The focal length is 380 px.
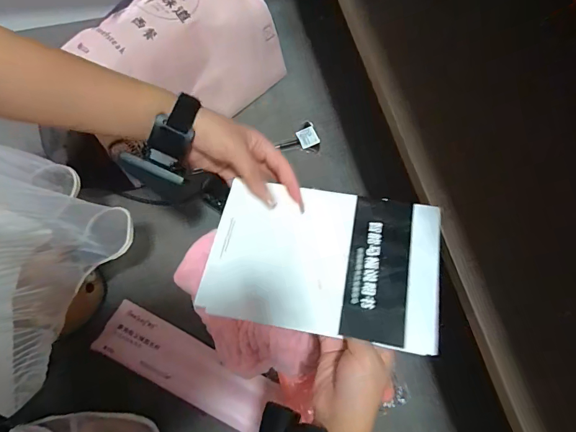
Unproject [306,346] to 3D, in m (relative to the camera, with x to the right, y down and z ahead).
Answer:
(0.021, 0.152, 0.444)

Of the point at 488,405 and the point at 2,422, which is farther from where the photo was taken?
the point at 488,405

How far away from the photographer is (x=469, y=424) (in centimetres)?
51.4

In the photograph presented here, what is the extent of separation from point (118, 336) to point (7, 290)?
0.20 metres

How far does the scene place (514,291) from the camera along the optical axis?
52.8 centimetres

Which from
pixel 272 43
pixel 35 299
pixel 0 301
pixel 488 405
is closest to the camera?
pixel 0 301

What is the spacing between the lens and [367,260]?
1.155 feet

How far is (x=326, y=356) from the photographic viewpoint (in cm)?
35.9

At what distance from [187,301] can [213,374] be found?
0.11 metres

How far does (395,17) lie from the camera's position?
0.57 m

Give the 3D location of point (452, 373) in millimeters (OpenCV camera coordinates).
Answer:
(230, 219, 529)

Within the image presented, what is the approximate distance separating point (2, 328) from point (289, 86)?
0.52 m

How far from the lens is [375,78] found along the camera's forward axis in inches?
23.99

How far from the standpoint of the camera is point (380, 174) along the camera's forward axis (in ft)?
2.00

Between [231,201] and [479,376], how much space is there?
0.41m

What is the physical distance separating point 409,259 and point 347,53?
1.345 feet

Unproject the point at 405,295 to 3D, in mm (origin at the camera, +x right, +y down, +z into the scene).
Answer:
(104, 70, 335)

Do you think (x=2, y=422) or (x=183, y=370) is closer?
(x=2, y=422)

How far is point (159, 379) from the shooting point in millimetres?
501

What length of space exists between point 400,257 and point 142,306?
36.4cm

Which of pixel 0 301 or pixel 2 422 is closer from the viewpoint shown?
pixel 2 422

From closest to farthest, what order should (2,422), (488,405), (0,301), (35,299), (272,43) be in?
(2,422) → (0,301) → (35,299) → (488,405) → (272,43)

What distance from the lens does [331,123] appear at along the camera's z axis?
0.64 metres
